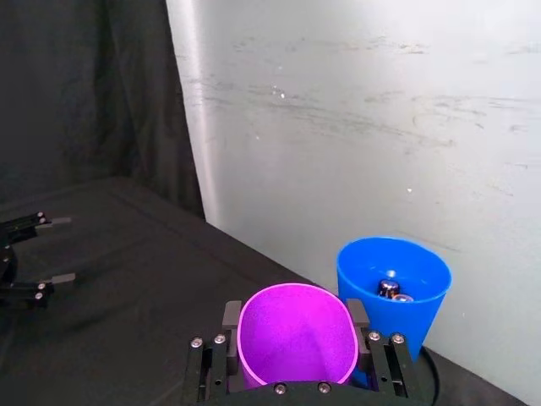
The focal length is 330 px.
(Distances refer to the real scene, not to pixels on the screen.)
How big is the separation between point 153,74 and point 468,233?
79.9 cm

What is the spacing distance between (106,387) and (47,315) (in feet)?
0.480

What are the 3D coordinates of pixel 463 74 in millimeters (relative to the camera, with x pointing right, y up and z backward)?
(294, 197, -500)

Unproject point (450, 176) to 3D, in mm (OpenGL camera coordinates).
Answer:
(308, 46, -562)

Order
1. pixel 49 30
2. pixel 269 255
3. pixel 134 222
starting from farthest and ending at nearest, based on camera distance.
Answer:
1. pixel 269 255
2. pixel 49 30
3. pixel 134 222

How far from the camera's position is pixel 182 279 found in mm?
457

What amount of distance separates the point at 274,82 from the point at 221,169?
1.155 ft

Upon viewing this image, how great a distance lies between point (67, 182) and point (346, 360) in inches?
32.47

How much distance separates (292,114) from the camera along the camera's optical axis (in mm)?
757

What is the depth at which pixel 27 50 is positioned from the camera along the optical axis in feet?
2.183

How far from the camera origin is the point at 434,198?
0.593 m

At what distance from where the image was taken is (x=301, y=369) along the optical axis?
0.172 metres

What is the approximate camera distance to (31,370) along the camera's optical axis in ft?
1.078

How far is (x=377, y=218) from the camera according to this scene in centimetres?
69.2

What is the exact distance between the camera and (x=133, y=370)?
12.93 inches

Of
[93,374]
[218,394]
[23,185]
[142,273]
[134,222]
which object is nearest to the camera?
[218,394]

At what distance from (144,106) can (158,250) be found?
50.9 centimetres

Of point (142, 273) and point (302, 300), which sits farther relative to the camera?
point (142, 273)

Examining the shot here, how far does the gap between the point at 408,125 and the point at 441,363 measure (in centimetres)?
39.8

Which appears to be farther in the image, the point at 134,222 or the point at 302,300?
the point at 134,222

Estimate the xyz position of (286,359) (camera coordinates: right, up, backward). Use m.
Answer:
(0.009, -0.081, -0.172)

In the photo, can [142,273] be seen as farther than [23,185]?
No

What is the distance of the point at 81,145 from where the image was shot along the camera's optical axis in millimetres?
785
